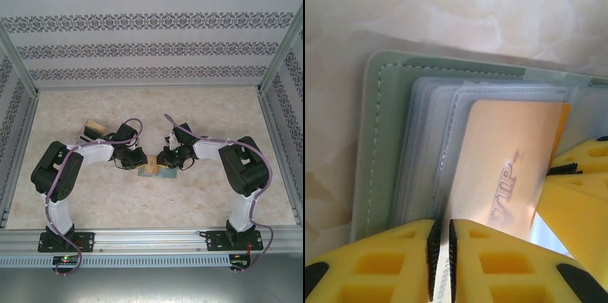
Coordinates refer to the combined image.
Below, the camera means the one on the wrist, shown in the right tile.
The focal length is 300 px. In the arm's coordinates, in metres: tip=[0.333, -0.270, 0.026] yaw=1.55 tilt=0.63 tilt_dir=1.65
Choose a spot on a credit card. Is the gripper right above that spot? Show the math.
Credit card: at (505, 159)
Spot straight below the gripper: (437, 228)
Gap right in the image ≈ 0.029 m
Gap up in the image ≈ 0.017 m
Image right, in the arm's axes = (cos(yaw), sin(yaw)) = (cos(1.55), sin(1.55)) = (0.021, 1.000)
Image up, in the arm's axes = (-sin(yaw), cos(yaw)) = (-1.000, 0.021)
Move = gap right × image right + gap up × image up = 0.029 × (0.021, 1.000) + 0.017 × (-1.000, 0.021) = (-0.016, 0.029) m
Goal = tip + move = (0.333, -0.270) + (-0.016, 0.029) = (0.317, -0.241) m
Distance to move = √((-0.016)² + 0.029²) = 0.033 m
Lined up (within 0.02 m)? 0.033 ≥ 0.02, so no
